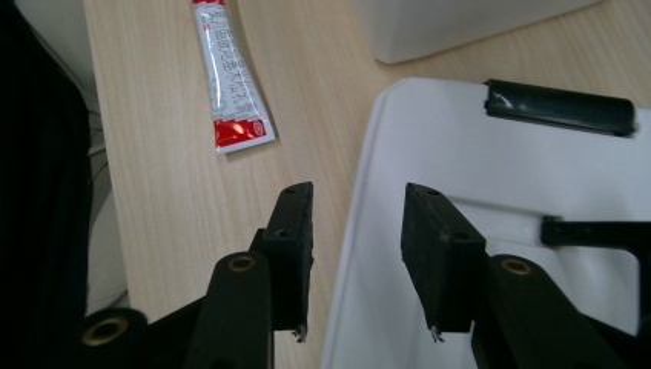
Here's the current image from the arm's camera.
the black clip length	2.7 in
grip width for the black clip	0.8 in
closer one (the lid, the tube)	The lid
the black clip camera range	6.3 in
